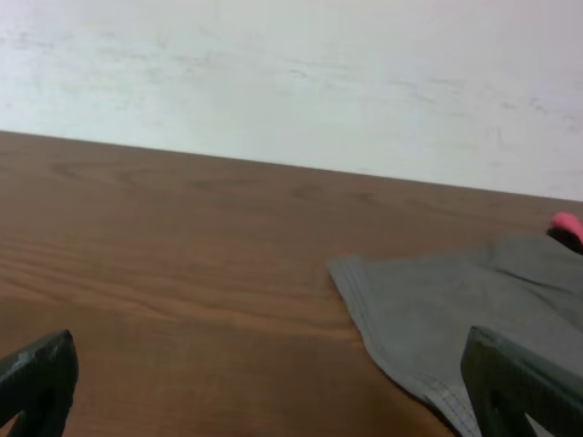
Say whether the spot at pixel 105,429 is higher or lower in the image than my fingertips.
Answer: The spot at pixel 105,429 is lower in the image.
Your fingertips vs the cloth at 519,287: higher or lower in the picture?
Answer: In the picture, the fingertips appear lower than the cloth at 519,287.
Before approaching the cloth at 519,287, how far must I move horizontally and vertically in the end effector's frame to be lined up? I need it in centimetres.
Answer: In the gripper frame, pointing the fingers straight at the cloth at 519,287 calls for a shift of 23.7 cm right and 14.2 cm down.
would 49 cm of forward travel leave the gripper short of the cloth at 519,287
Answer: No
